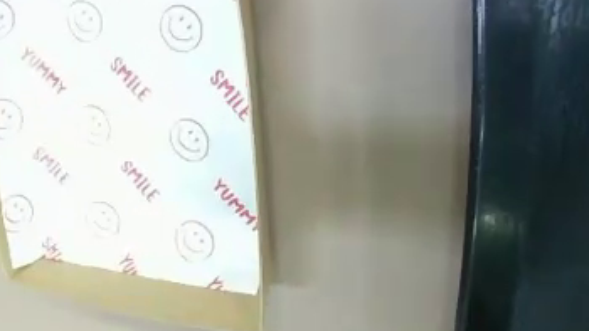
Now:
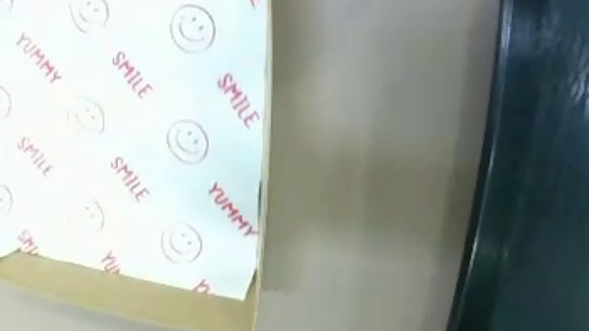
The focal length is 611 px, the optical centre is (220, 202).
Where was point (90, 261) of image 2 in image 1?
[109, 264]
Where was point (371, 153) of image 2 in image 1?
[368, 137]
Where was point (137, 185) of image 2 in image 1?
[147, 187]
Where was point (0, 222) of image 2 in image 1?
[23, 231]
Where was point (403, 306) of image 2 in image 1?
[418, 293]
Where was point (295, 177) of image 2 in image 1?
[296, 167]
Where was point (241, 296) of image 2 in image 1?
[253, 291]
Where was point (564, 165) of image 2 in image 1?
[571, 134]
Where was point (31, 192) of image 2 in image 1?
[51, 200]
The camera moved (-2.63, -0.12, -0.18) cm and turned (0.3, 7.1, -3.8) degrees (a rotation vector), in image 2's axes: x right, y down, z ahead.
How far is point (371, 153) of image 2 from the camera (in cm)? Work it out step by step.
Same point in image 1: (368, 137)
Lens distortion: small
Corrected for the turn = (368, 137) rotated by (-0.3, -7.1, 3.8) degrees = (294, 149)
Disparity in x = 294 - 371 = -77 px
Pixels from centre = 294 - 220 = 74 px
Depth = (focal length · move right - pixels from centre · move ahead) / disparity = (611 · (-2.63) - 74 · (-0.18)) / (-77) = (-1606.93 - (-13.32)) / (-77) = -1593.61 / (-77) = 20.7 cm
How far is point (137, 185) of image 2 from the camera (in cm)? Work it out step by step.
Same point in image 1: (147, 187)
Lens distortion: small
Corrected for the turn = (147, 187) rotated by (-0.3, -7.1, 3.8) degrees = (70, 182)
Disparity in x = 70 - 137 = -67 px
Pixels from centre = 70 - 220 = -150 px
Depth = (focal length · move right - pixels from centre · move ahead) / disparity = (611 · (-2.63) - (-150) · (-0.18)) / (-67) = (-1606.93 - 27) / (-67) = -1633.93 / (-67) = 24.4 cm
